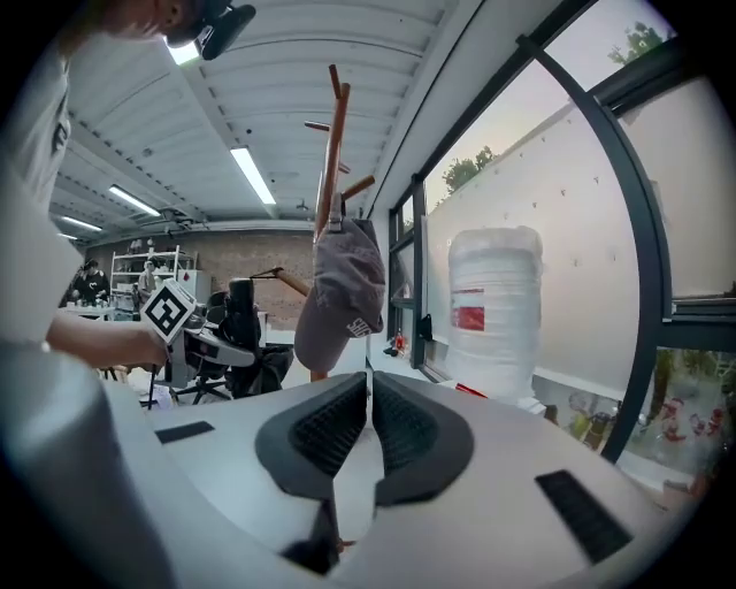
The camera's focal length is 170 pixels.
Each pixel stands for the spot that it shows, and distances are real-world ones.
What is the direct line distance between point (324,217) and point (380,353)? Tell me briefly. Roughly 8.0 ft.
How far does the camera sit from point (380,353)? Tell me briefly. Around 8.1 ft.
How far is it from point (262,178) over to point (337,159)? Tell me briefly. Roughly 7.5 ft in a straight line.
